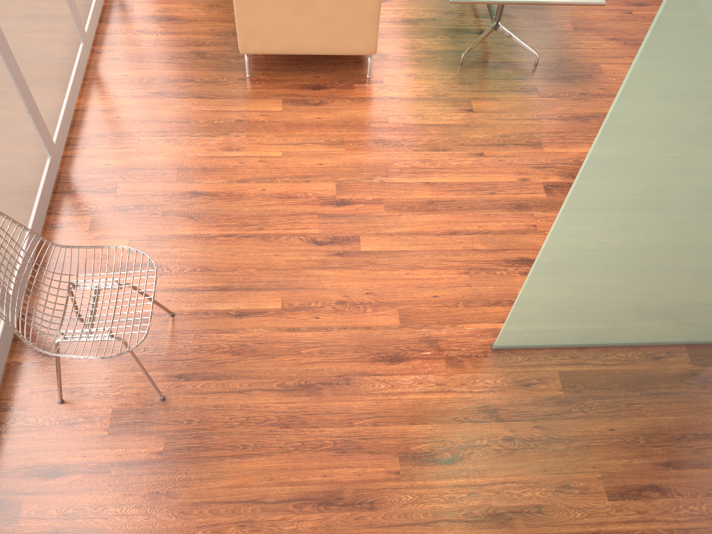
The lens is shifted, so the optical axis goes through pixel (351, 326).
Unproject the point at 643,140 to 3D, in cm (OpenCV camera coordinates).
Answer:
(90, -57, 189)

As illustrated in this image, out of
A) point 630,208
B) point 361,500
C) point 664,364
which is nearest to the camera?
point 630,208

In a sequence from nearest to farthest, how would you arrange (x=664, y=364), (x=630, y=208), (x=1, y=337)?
(x=630, y=208)
(x=1, y=337)
(x=664, y=364)

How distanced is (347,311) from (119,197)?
1.44m

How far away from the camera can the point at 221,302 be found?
10.00ft

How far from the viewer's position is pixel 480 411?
280 cm

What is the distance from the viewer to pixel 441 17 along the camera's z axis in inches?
175

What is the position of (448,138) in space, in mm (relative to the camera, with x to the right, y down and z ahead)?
(597, -1156, 3760)

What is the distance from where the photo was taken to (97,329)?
2.43m

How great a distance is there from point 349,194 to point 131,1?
236 cm

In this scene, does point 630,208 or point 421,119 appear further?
point 421,119

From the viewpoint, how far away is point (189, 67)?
3.99m

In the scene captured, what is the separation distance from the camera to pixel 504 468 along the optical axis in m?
2.67

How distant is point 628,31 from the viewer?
14.6 feet

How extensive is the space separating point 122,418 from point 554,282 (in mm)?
1940

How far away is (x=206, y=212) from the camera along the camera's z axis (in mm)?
3348

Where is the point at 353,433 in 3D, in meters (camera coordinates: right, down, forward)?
(0.01, 0.47, 2.72)

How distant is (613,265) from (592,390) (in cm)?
71

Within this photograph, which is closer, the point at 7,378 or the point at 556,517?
the point at 556,517

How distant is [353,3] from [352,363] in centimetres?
217

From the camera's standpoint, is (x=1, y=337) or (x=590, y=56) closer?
(x=1, y=337)

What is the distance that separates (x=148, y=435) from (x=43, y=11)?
2383 mm

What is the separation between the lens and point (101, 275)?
10.2 ft
